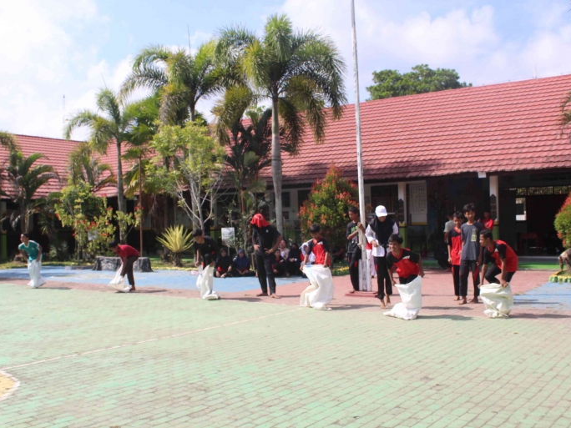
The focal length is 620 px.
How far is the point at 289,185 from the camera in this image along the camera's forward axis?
22705 mm

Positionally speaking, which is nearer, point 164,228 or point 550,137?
point 550,137

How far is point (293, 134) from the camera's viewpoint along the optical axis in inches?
820

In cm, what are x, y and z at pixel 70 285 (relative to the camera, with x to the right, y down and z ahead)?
(-569, 190, 1626)

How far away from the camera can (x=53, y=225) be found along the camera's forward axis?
2557 cm

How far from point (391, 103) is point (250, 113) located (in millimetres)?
7603

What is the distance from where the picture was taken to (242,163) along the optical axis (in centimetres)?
2066

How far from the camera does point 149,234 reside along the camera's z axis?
2939 centimetres

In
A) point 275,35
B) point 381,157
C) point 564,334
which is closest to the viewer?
point 564,334

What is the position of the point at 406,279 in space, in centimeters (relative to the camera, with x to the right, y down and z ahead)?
(190, 102, 967)

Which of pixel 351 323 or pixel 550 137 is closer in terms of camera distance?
pixel 351 323

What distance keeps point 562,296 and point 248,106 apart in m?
11.6

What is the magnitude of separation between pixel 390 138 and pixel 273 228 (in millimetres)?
11436

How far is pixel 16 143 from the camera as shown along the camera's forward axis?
25.1 meters

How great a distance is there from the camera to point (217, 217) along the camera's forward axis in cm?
2607

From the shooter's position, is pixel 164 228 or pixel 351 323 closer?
pixel 351 323

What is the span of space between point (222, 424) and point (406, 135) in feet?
62.4

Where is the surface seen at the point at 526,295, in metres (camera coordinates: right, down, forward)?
(4.73, 1.61, 12.14)

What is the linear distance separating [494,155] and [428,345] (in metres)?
13.0

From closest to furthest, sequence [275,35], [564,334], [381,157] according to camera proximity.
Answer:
[564,334], [275,35], [381,157]

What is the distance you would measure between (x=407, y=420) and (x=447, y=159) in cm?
1613

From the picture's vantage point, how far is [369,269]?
42.0 feet

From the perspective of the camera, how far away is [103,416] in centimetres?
513
